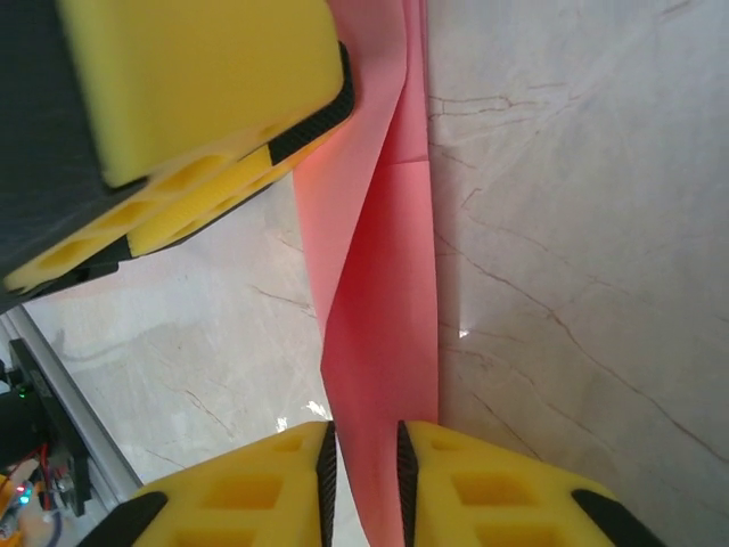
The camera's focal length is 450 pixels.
Is the spot at (248,157) more remote from the camera than the spot at (134,465)? (Y/N)
N
Do you think the folded paper at (383,274) or the spot at (583,318) is closer to the camera?
spot at (583,318)
How far back from the spot at (521,380) is the spot at (243,292) along the optical axis in centimetres?
6.1
Work out how far the spot at (365,222) is from the camera's viewpoint. [centimetres]
9.7
What's the camera's distance to the spot at (654,362) in centimetres?
6.7
